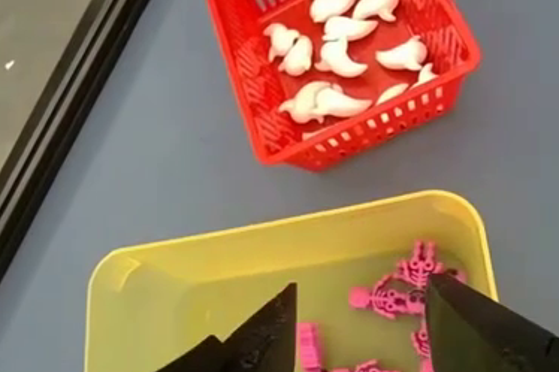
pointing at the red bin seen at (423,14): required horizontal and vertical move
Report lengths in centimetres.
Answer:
5.3 centimetres right / 6.8 centimetres up
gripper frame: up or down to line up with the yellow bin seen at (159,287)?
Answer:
down
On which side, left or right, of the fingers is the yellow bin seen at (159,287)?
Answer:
left
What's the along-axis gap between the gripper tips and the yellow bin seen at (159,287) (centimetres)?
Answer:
14.1 centimetres
